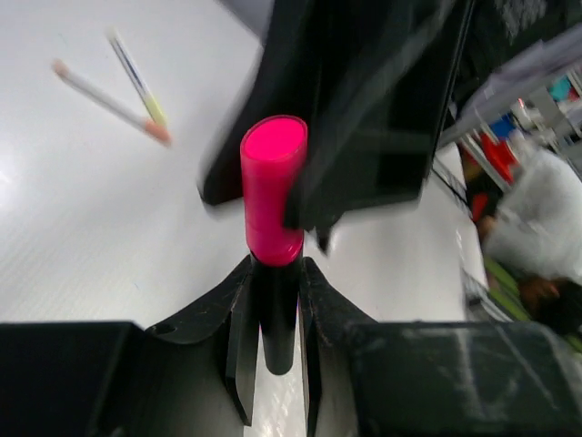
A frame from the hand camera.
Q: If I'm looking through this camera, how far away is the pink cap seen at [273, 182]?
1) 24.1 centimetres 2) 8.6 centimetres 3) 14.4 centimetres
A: 2)
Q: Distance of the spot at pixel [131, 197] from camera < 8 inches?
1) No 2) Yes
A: 1)
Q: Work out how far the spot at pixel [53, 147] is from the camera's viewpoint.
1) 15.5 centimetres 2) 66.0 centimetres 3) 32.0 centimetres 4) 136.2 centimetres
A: 3)
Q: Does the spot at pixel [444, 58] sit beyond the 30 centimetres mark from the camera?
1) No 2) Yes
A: 1)
